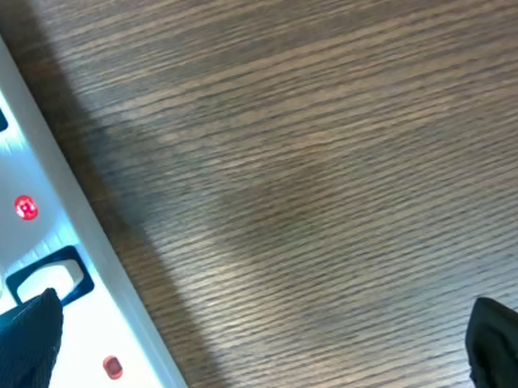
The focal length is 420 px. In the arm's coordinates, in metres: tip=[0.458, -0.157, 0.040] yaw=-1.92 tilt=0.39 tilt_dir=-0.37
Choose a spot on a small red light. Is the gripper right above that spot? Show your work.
Small red light: at (114, 367)
Going straight down, the gripper lands at: (263, 260)
Gap right in the picture ≈ -0.044 m
Gap up in the picture ≈ -0.028 m
Picture right, in the arm's axes = (cos(yaw), sin(yaw)) = (cos(-1.92), sin(-1.92)) = (-0.342, -0.940)
Picture up, in the arm's axes = (-sin(yaw), cos(yaw)) = (0.940, -0.342)
Move = gap right × picture right + gap up × picture up = -0.044 × (-0.342, -0.940) + (-0.028) × (0.940, -0.342) = (-0.011, 0.051) m
New position = tip + move = (0.458, -0.157) + (-0.011, 0.051) = (0.447, -0.106) m
Distance to move = √((-0.011)² + 0.051²) = 0.052 m
Lined up (within 0.02 m)? 0.052 ≥ 0.02, so no
